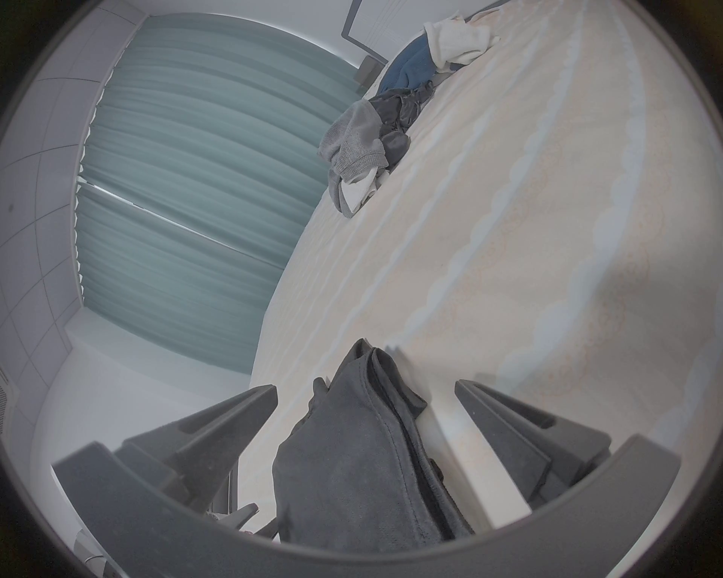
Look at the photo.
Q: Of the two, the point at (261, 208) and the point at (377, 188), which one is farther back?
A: The point at (261, 208).
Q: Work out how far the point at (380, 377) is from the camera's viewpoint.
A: 134 mm.
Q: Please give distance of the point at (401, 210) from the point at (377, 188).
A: 118 mm.
